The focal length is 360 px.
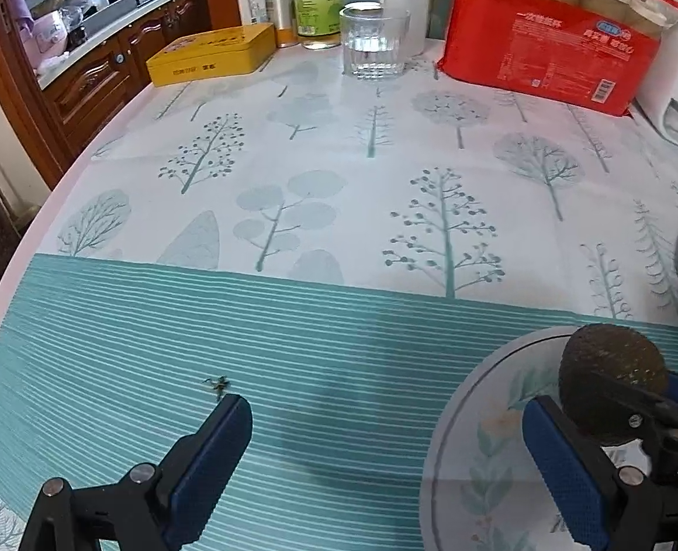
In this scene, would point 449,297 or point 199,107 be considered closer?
point 449,297

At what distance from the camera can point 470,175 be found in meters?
0.281

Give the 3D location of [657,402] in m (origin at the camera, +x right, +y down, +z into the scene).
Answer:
(0.113, 0.044, 0.085)

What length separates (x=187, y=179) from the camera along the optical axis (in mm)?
303

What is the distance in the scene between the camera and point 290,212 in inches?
10.51

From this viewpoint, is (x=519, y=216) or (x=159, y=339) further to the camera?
(x=519, y=216)

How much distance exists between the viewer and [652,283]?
0.694ft

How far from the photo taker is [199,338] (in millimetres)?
214

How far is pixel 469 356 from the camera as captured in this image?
0.641 feet

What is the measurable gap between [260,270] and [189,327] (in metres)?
0.061

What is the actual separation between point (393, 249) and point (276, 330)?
0.308 ft

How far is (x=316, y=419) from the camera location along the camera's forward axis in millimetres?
183

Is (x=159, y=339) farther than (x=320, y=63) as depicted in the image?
No

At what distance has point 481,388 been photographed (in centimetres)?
18.4

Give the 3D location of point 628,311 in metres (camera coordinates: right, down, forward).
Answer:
(0.211, 0.023, 0.200)

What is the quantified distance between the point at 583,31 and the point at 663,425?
42.3cm

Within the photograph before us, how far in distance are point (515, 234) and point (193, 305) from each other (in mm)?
235

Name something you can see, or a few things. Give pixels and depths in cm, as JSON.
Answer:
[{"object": "round worktop", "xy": [326, 184], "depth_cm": 28.2}]
